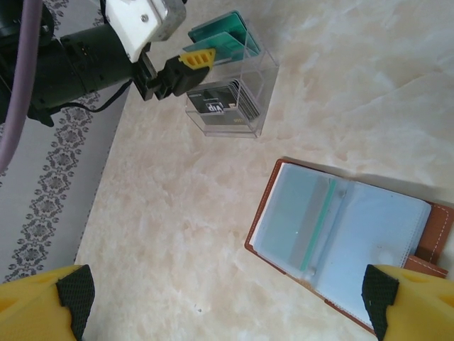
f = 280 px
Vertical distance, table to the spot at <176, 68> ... 4 inches
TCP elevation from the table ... 7 inches
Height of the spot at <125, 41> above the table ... 6 inches
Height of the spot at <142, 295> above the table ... 0 inches
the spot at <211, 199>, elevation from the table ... 0 inches
